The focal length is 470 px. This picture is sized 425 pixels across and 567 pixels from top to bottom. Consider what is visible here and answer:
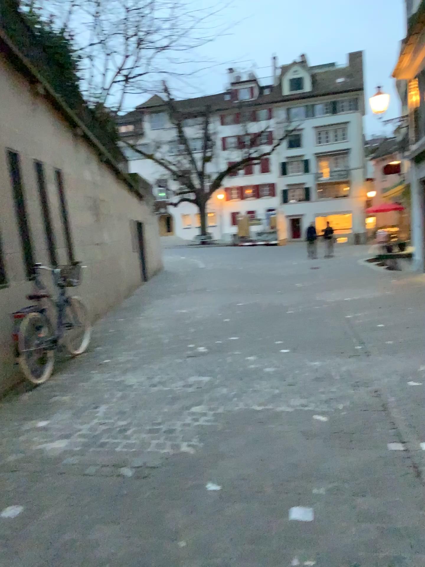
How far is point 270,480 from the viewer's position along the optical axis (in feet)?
8.61

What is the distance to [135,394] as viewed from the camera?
4.11 metres

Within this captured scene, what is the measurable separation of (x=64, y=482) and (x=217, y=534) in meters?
0.99

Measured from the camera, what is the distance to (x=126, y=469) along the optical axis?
110 inches

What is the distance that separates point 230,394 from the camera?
13.2ft

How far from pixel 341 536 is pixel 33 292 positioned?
3749mm

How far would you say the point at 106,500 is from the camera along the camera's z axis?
8.15 feet

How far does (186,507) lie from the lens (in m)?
2.40

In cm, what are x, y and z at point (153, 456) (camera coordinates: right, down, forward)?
(-37, 113, 297)

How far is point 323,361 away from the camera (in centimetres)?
486

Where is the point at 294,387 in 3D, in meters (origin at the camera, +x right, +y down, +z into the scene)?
(0.73, 0.97, 4.15)

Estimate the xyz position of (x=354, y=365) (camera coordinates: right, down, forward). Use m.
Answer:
(1.42, 0.88, 4.69)

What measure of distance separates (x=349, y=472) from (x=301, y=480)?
31cm

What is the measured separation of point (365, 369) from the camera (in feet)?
14.9

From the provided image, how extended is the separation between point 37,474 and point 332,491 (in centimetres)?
169

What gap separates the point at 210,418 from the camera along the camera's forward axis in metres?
3.53
